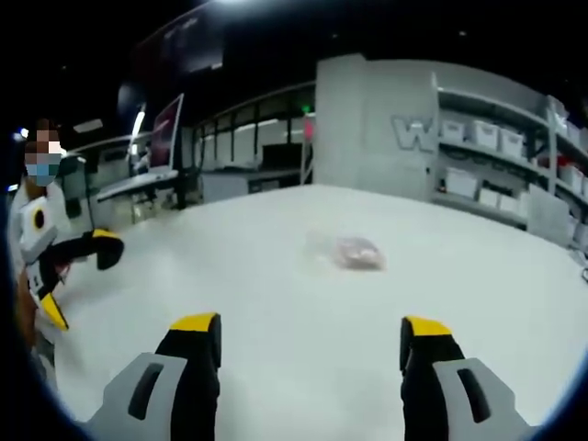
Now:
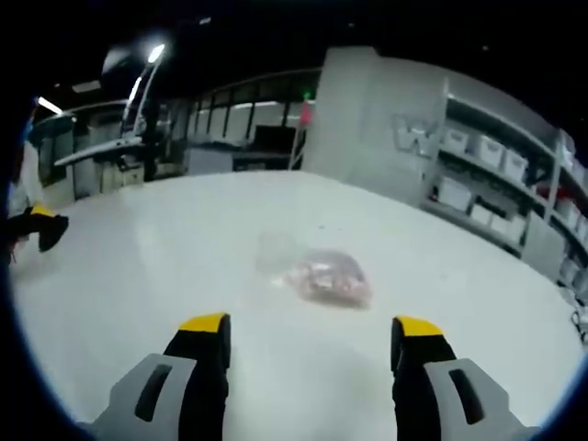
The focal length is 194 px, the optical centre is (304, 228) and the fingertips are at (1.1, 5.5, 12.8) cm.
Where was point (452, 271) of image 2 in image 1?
[464, 254]
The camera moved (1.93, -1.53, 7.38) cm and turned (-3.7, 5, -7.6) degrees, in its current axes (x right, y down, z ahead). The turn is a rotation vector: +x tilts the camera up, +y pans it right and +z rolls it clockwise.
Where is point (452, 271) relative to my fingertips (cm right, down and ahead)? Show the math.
In image 1: (464, 254)
Lens distortion: too large to triangulate
Estimated depth ≈ 24.9 cm
Right of the camera ≈ 24.7 cm
Down from the camera ≈ 7.2 cm
Offset = (right, down, depth) - fingertips = (24.7, 7.2, 24.9) - (1.1, 5.5, 12.8) = (23.6, 1.7, 12.1) cm
Would the fingertips close on that exact spot? no
